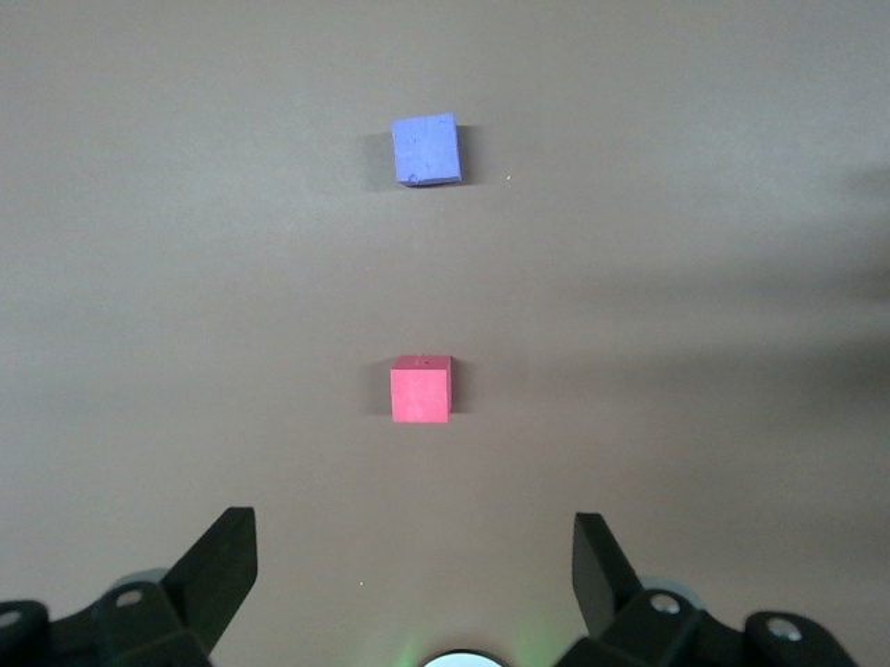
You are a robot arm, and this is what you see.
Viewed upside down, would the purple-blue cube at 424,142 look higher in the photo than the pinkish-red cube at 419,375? No
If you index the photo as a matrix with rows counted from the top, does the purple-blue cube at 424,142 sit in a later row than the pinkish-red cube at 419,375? No
